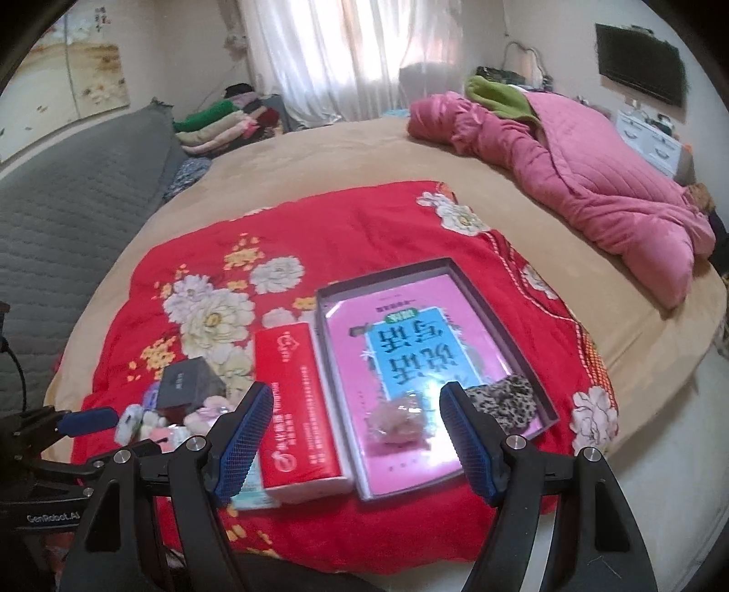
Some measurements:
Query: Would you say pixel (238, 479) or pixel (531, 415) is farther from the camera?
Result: That would be pixel (531, 415).
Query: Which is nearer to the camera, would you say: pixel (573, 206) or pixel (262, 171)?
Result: Pixel (573, 206) is nearer the lens.
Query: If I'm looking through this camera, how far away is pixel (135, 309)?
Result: 501mm, roughly.
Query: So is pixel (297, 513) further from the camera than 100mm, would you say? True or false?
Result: True
